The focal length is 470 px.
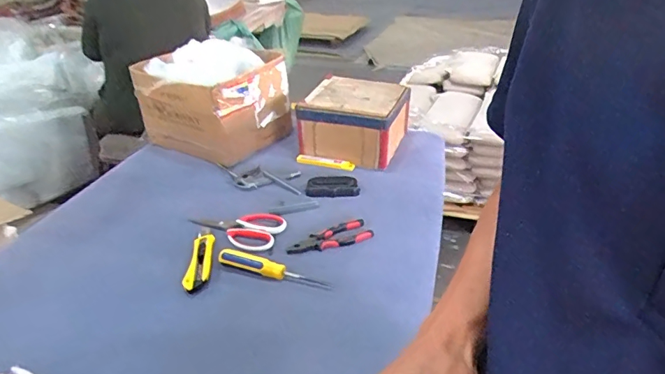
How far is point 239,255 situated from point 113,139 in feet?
4.938

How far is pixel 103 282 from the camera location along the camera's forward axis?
84.6cm

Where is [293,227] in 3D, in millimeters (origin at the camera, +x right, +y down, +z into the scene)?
(-74, 76, 886)

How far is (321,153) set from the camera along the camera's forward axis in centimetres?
109.7

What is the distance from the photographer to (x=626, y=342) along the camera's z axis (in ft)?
0.686

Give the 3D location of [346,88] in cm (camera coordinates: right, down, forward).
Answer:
(3.3, -24.3, 116.6)

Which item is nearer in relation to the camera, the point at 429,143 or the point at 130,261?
the point at 130,261

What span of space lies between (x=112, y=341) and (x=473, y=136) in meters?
1.600

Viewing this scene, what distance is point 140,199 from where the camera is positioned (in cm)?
101.4

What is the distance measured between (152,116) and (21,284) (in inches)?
17.22

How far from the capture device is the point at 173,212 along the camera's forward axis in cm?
95.4

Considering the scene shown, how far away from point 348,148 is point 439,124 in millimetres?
1072

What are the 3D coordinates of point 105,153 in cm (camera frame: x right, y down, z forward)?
(-95.9, -14.3, 200.1)

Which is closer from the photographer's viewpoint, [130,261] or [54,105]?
[130,261]

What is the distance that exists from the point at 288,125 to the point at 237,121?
0.159 metres

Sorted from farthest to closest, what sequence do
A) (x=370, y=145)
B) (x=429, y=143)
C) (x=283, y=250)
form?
(x=429, y=143) → (x=370, y=145) → (x=283, y=250)

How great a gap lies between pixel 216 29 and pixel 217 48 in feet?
3.122

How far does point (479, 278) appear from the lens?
354 mm

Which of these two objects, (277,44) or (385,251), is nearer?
(385,251)

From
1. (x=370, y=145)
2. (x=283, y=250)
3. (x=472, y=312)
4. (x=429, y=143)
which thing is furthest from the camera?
(x=429, y=143)

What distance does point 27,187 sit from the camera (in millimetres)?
2386

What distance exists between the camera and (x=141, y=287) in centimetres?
81.2

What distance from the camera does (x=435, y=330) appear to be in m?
0.334
